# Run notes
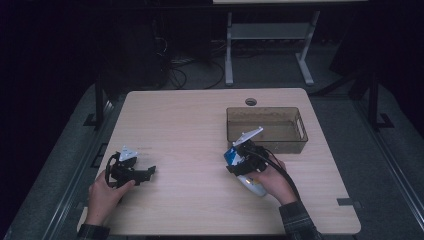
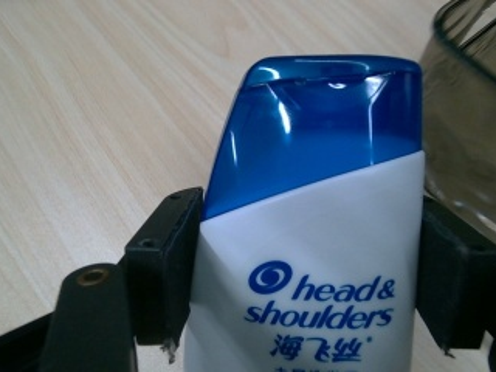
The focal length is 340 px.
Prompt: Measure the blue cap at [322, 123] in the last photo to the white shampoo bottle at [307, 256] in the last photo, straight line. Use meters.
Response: 0.031

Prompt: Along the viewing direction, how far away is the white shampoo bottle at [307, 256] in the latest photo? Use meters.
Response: 0.077

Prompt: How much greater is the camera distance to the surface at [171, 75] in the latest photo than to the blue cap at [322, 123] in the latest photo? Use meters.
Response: 0.120

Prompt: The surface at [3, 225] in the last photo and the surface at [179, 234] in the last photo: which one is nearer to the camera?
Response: surface at [179, 234] in the last photo

